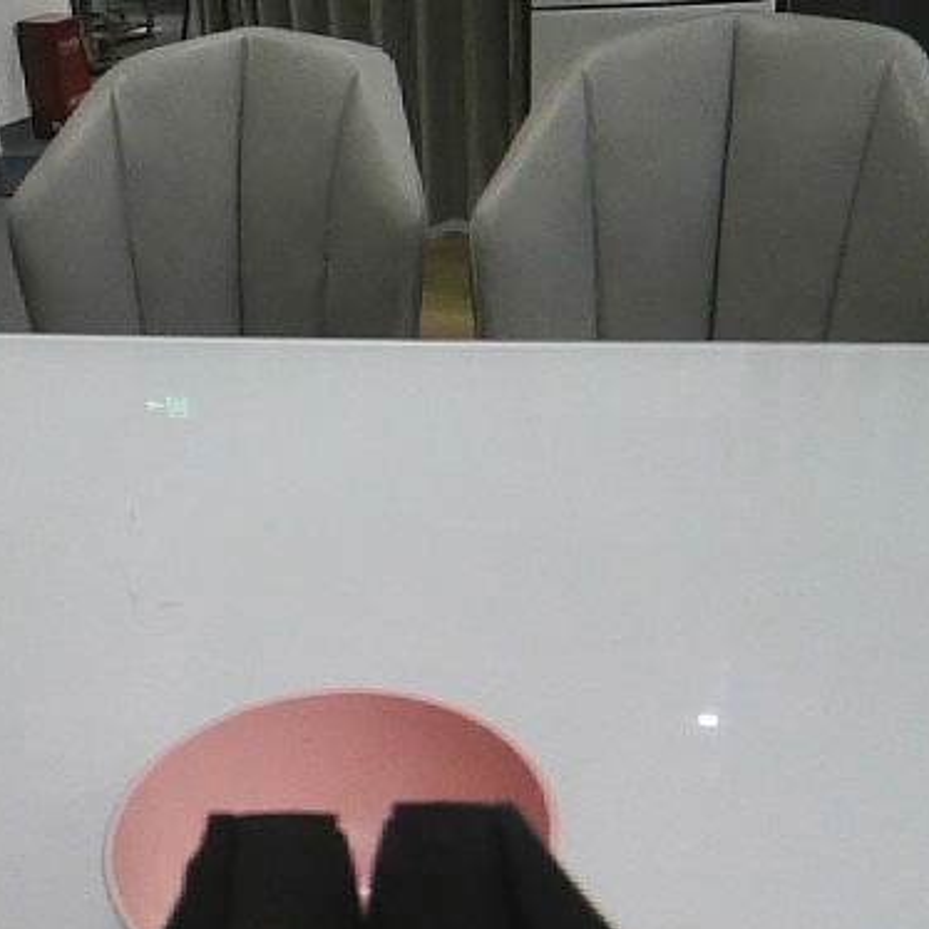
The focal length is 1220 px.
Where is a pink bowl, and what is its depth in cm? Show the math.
Position in the image: (351, 756)
Edges: (107, 846), (523, 751)
Size in pixels = sqrt((523 - 107)**2 + (846 - 751)**2) = 427 px
Real size ~ 13.7 cm
Depth = focal length * real size / size in pixels = 1220 * 13.7 / 427 = 39.1 cm
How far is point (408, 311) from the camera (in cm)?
126.4
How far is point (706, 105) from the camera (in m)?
1.213
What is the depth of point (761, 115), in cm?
119.4
